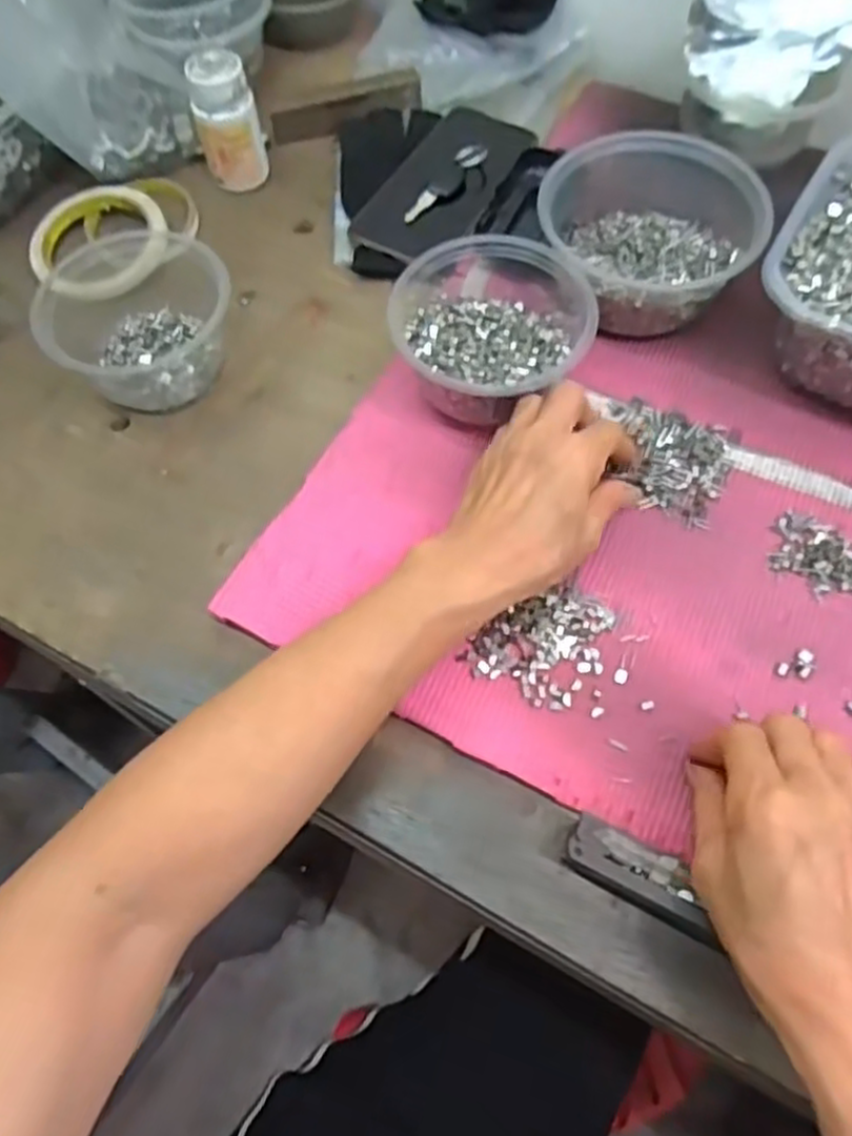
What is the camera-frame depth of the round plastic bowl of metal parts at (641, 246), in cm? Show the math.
Opposite edges: (539, 222), (774, 222)
Physical span across the view ~ 14.8 cm
Apparent span = 774 - 539 = 235 px
Focal length ~ 780 px
Depth = focal length * physical span / apparent span = 780 * 14.8 / 235 = 49.1 cm
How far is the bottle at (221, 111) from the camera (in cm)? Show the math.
Opposite edges: (209, 48), (245, 192)
Physical span across the view ~ 10.5 cm
Apparent span = sqrt((245 - 209)**2 + (192 - 48)**2) = 148 px
Depth = focal length * physical span / apparent span = 780 * 10.5 / 148 = 55.3 cm
